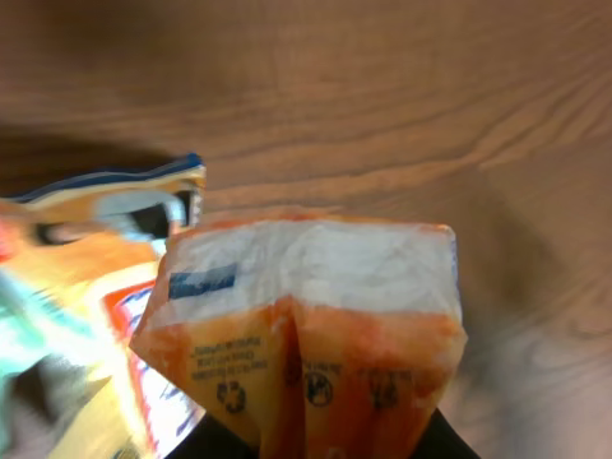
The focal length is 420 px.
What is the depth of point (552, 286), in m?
0.402
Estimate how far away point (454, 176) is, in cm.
33.7
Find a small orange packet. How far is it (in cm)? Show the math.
Location: (301, 330)
Opposite edges: (134, 334), (466, 339)
Size in the image = √((466 - 134)² + (339 - 334)²) = 332 px
Actual size ≈ 5.6 cm
Distance from the camera = focal length × actual size / size in the image = 420 × 5.6 / 332 = 7.1 cm
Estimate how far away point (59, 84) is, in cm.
21.7
